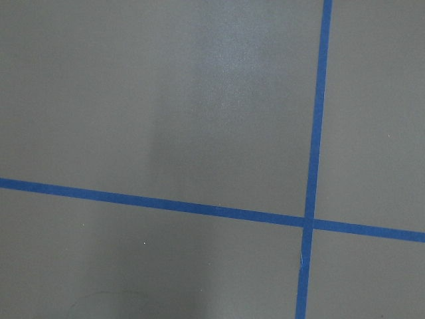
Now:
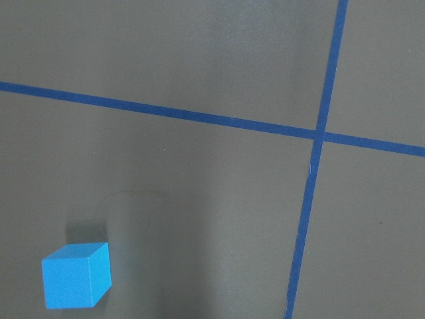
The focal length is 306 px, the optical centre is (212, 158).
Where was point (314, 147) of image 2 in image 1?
[304, 236]
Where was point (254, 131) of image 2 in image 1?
[241, 221]
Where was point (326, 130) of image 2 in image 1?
[315, 217]
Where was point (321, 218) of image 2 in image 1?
[317, 313]
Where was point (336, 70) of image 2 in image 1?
[321, 155]
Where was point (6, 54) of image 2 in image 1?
out of view
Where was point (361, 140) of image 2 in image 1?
[352, 226]
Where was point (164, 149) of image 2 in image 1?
[145, 243]
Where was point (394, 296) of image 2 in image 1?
out of view
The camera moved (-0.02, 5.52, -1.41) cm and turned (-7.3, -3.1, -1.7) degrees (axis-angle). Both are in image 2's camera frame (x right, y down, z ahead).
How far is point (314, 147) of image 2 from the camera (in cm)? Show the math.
In image 1: (304, 236)
Lens distortion: small
Corrected for the turn = (304, 236) rotated by (7.3, 3.1, 1.7) degrees = (318, 199)
Parallax in y = 199 − 147 = 52 px
Pixels from centre = 199 − 158 = 41 px
Depth = (focal length × move down − pixels from centre × move ahead) / parallax = (306 × 5.52 − 41 × (-1.41)) / 52 = (1689.12 − (-57.81)) / 52 = 1746.93 / 52 = 33.6 cm
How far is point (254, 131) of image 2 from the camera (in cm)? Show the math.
In image 1: (241, 221)
Lens distortion: small
Corrected for the turn = (241, 221) rotated by (7.3, 3.1, 1.7) degrees = (256, 183)
Parallax in y = 183 − 131 = 52 px
Pixels from centre = 183 − 158 = 25 px
Depth = (focal length × move down − pixels from centre × move ahead) / parallax = (306 × 5.52 − 25 × (-1.41)) / 52 = (1689.12 − (-35.25)) / 52 = 1724.37 / 52 = 33.2 cm
